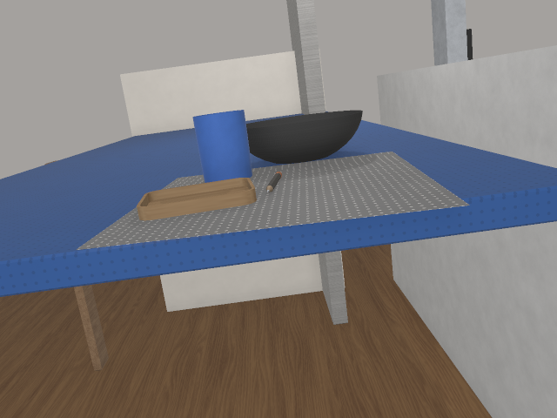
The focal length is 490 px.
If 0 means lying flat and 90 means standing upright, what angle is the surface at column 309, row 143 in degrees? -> about 52°
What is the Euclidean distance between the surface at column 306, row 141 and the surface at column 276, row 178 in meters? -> about 0.117 m
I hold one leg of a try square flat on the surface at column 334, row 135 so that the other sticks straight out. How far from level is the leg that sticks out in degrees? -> about 33°
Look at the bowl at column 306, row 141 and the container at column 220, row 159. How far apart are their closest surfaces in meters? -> about 0.014 m
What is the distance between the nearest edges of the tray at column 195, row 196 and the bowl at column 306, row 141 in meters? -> about 0.114 m
